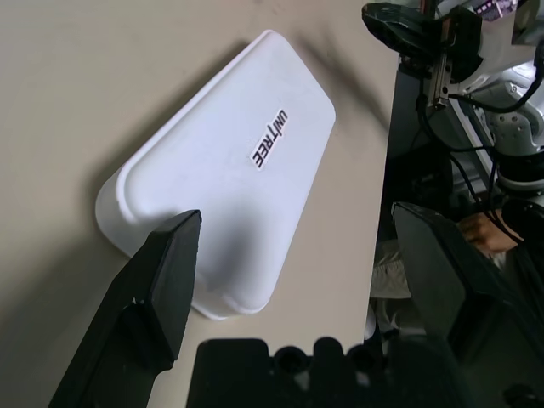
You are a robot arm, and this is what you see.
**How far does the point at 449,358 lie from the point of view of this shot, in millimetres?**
60 millimetres.

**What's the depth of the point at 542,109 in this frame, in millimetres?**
350 millimetres.

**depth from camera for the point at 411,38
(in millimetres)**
310 millimetres.

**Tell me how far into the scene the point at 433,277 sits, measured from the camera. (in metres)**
0.091 metres.

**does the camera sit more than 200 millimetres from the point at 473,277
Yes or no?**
No.

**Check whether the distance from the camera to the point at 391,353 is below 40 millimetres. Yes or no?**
No.

